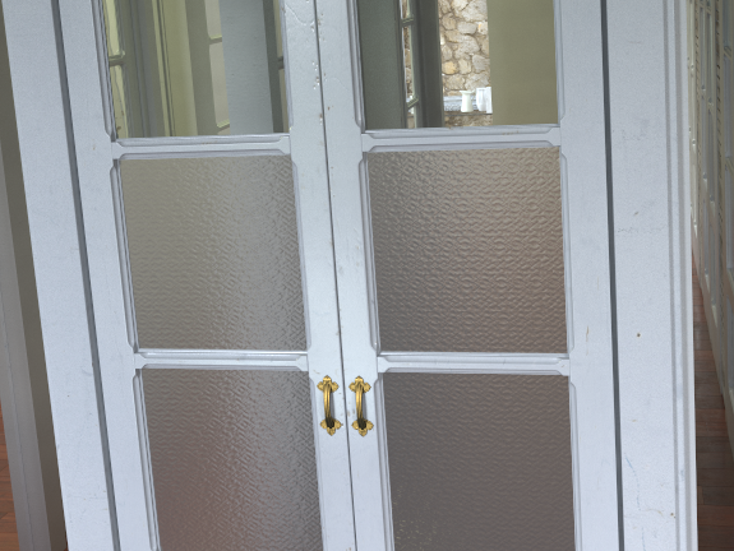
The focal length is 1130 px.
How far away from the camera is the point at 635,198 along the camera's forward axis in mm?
1983

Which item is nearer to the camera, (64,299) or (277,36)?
(277,36)

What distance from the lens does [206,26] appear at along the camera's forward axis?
6.89 feet

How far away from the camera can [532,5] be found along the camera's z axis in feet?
6.41

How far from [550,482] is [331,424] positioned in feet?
1.42

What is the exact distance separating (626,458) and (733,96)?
2.01m

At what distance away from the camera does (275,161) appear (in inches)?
84.3

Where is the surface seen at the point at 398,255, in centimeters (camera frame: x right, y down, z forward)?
(6, -4, 214)

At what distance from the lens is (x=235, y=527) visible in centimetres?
238

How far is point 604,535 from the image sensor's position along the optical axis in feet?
7.16

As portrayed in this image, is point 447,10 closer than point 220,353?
Yes

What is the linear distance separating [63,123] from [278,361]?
629 mm

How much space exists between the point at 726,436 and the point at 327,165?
2961 mm

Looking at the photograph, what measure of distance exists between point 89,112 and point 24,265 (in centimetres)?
168

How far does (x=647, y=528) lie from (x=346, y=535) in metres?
0.58

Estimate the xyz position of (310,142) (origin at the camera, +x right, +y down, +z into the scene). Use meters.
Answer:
(-0.11, -0.25, 2.10)

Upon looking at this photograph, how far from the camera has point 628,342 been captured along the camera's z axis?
206cm

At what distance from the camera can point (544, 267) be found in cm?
208

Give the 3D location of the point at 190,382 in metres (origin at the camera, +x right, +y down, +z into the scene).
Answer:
(-0.35, 0.21, 2.31)

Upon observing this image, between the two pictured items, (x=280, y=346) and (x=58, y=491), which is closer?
(x=280, y=346)

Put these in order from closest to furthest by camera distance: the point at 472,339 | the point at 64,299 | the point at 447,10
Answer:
the point at 447,10
the point at 472,339
the point at 64,299

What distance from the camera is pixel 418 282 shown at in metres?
2.15

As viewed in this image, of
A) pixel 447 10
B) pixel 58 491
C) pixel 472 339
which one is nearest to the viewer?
pixel 447 10
